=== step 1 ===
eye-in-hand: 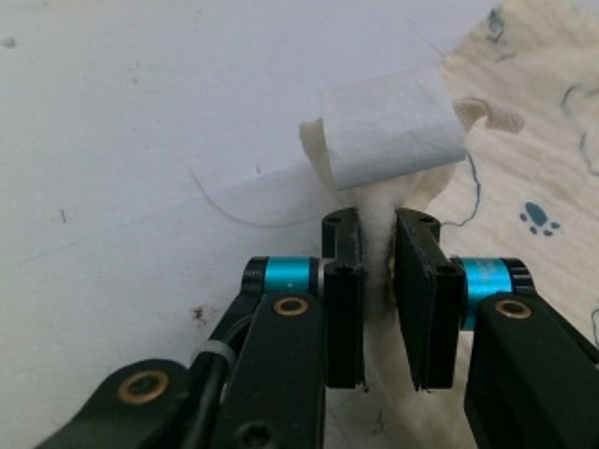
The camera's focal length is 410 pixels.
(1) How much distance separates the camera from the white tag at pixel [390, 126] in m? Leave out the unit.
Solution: 0.10
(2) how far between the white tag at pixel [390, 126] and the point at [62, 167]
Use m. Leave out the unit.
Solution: 0.12
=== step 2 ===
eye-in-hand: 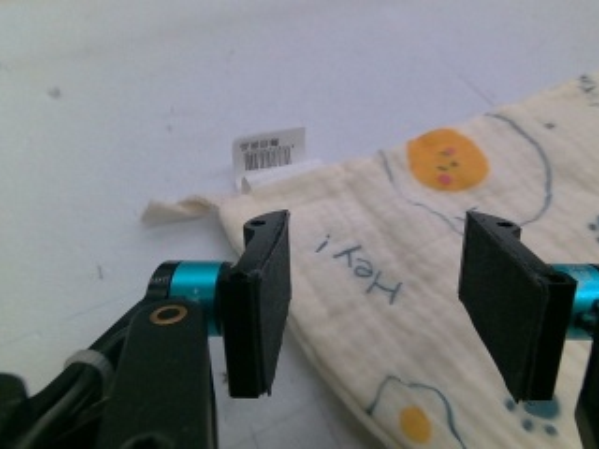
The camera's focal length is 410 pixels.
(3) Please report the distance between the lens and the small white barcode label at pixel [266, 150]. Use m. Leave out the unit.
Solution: 0.17
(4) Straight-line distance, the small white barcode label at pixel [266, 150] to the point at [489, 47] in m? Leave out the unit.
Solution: 0.16
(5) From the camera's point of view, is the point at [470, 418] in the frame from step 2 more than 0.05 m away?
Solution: yep
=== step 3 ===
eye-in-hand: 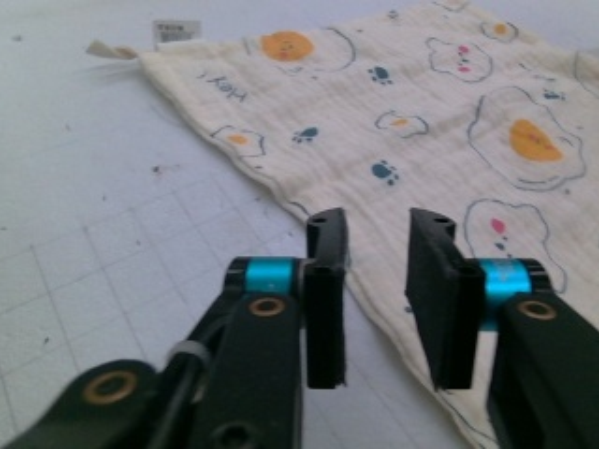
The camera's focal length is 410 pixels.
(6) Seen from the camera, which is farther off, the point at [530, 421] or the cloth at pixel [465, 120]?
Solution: cloth at pixel [465, 120]
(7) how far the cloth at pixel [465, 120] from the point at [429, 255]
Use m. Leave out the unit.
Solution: 0.19
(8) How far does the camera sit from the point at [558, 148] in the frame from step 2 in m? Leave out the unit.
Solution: 0.18
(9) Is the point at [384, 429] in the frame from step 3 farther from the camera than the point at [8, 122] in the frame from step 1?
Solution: nope
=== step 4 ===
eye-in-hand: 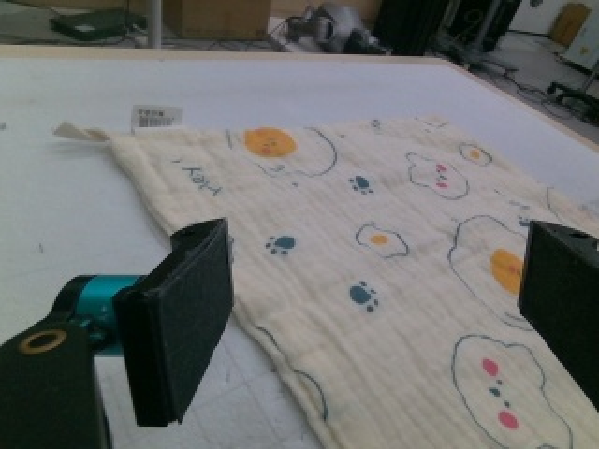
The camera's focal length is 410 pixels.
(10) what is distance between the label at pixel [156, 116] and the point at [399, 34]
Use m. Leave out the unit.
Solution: 2.98
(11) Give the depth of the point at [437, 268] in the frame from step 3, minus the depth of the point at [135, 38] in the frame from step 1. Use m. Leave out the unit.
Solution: -0.12
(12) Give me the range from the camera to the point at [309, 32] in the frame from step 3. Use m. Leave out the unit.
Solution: 0.30
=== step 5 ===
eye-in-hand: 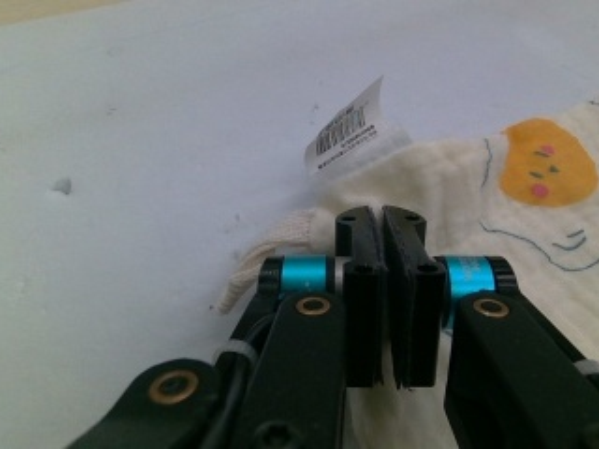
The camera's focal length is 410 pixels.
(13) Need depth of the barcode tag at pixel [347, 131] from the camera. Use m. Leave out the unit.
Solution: 0.11
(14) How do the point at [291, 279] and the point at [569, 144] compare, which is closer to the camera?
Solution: point at [291, 279]
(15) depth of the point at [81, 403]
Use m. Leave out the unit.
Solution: 0.10
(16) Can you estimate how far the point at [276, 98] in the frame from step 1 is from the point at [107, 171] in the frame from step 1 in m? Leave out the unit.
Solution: 0.07
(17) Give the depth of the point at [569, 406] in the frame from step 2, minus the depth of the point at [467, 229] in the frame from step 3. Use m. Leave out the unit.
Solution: -0.08
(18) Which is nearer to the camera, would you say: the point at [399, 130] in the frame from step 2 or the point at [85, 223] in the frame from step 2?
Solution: point at [85, 223] in the frame from step 2
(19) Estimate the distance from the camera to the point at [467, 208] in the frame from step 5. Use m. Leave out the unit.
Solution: 0.10
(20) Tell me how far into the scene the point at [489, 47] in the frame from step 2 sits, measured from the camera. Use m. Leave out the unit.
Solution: 0.23
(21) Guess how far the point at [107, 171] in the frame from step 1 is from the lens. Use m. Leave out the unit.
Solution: 0.15
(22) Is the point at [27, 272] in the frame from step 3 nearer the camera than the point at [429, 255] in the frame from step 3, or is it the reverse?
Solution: point at [429, 255] in the frame from step 3
